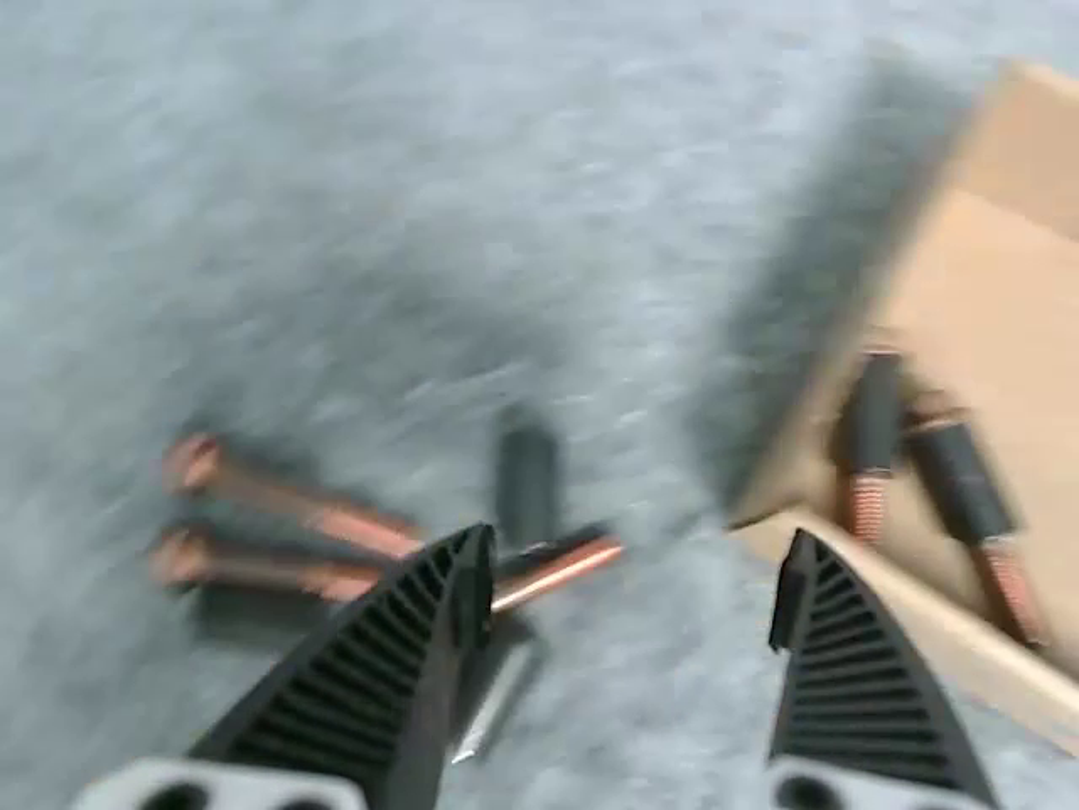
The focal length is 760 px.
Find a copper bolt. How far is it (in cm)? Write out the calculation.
Pixel: (196, 463)
Endpoints: (168, 455), (413, 530)
Span in the image = sqrt((413 - 168)^2 + (530 - 455)^2) = 256 px
Actual span: about 7.4 cm
Depth = focal length * actual span / span in the image = 760 * 7.4 / 256 = 22.0 cm
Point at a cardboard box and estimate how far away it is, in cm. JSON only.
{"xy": [980, 294], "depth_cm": 23.6}
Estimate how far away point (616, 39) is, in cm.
25.3
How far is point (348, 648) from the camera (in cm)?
9.4
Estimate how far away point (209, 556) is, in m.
0.206
